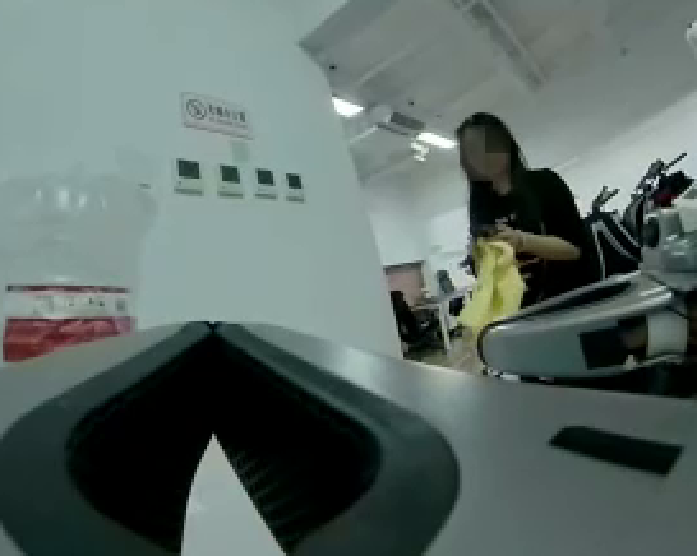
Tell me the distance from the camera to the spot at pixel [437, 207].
708.1 cm, roughly.
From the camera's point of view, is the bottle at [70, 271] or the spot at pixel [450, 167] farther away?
The spot at pixel [450, 167] is further.
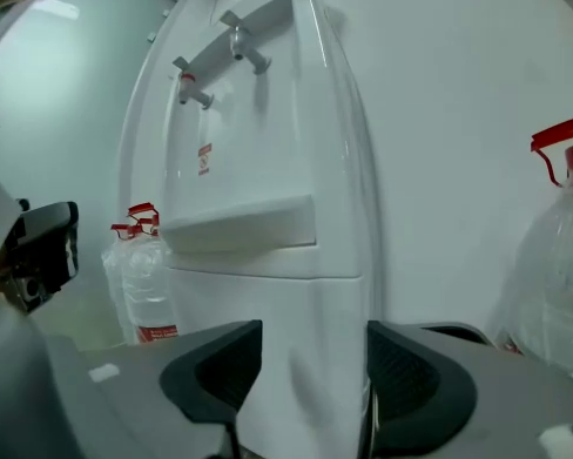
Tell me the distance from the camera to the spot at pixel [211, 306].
19.9 cm, roughly.
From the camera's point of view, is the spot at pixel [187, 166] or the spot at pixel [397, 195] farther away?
The spot at pixel [187, 166] is further.
